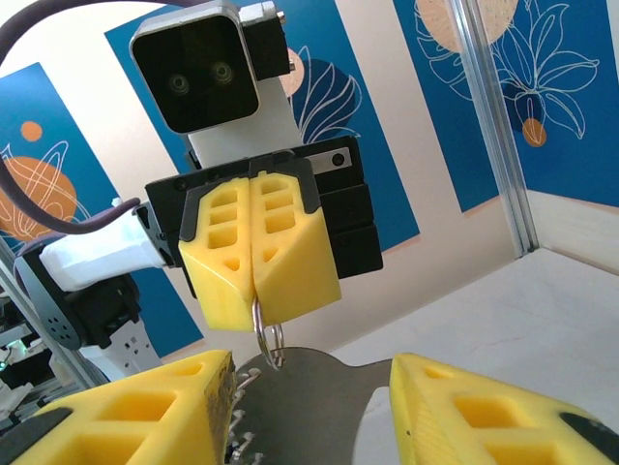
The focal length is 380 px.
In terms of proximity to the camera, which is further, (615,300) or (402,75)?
(402,75)

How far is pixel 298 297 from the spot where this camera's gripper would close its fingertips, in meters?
0.027

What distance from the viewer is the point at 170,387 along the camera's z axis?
0.072m

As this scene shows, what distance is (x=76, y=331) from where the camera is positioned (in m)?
0.411

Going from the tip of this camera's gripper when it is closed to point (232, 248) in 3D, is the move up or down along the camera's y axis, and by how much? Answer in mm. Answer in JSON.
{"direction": "up", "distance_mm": 29}

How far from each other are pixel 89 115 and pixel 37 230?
242 millimetres

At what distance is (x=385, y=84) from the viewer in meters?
0.769

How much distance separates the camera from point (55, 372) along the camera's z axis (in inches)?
45.49

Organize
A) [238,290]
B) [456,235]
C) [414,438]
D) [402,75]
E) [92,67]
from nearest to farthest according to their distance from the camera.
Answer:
[414,438], [238,290], [92,67], [402,75], [456,235]

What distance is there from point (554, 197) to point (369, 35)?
49.3 cm

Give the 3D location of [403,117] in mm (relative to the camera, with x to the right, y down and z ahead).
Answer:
(201, -239, 791)

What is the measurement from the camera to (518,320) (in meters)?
0.676

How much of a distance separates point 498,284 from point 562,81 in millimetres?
395

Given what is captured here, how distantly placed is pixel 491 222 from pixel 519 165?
0.141 metres

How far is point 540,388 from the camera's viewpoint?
53.8 centimetres

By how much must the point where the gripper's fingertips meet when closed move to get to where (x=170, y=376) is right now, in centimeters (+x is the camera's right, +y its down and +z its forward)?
(-2.9, -0.5, -1.8)

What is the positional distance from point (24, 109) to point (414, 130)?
29.27 inches

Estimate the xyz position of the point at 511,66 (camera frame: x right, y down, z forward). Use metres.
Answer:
(0.388, -0.316, 0.717)

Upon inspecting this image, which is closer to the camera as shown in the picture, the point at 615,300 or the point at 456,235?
the point at 615,300

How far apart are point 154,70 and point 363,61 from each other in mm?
685

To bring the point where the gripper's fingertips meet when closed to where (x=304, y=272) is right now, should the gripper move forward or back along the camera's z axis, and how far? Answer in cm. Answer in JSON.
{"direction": "forward", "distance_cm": 2.4}

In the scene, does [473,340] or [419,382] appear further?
[473,340]

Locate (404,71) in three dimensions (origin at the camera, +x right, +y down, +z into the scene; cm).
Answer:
(19.7, -32.7, 76.8)

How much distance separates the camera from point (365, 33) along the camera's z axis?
739mm

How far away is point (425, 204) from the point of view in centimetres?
84.5

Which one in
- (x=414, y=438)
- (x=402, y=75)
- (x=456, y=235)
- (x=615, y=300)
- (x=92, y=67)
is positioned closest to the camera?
(x=414, y=438)

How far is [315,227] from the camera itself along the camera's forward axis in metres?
0.123
